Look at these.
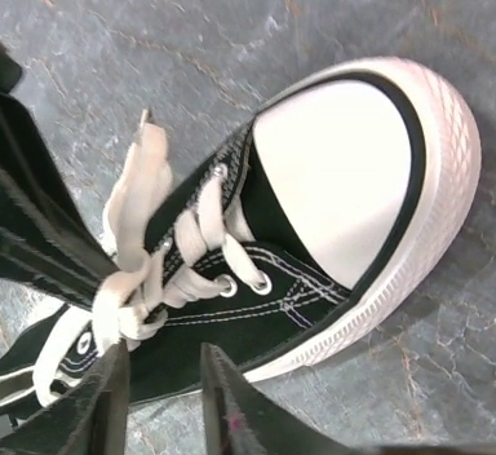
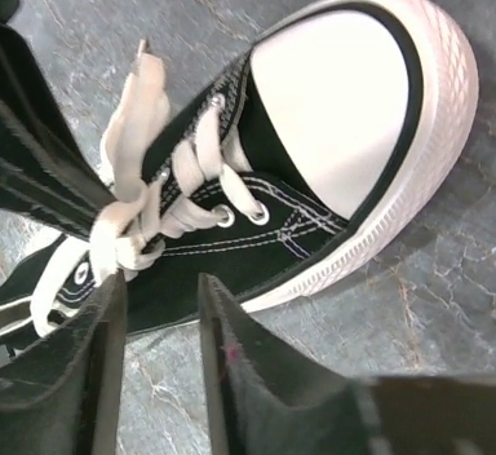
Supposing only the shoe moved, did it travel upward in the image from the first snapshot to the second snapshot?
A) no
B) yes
B) yes
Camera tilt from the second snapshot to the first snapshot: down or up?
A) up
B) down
A) up
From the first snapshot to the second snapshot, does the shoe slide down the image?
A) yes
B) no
B) no
